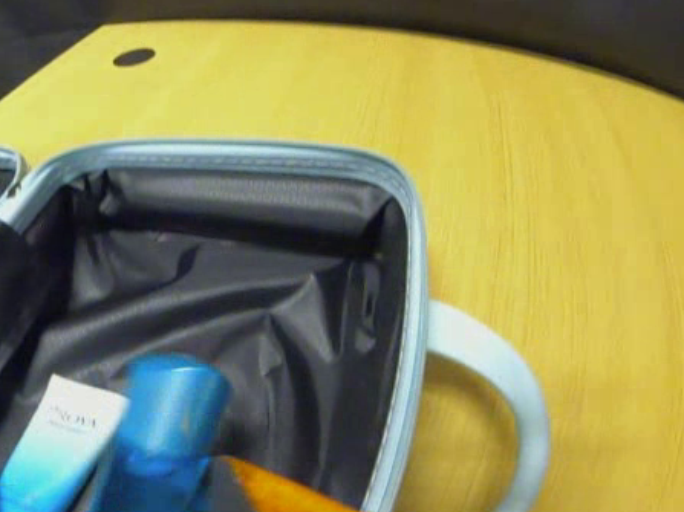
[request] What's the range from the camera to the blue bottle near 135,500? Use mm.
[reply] About 112 millimeters from the camera.
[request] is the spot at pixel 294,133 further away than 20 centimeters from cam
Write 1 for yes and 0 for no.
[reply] 1
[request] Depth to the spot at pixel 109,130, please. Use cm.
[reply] I'd say 44.4 centimeters.
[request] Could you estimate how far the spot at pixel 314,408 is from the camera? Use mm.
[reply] 248 millimeters from the camera.
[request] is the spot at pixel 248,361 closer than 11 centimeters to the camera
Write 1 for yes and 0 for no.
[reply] 0
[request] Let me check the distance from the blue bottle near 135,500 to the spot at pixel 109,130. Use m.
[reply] Just about 0.440 meters.
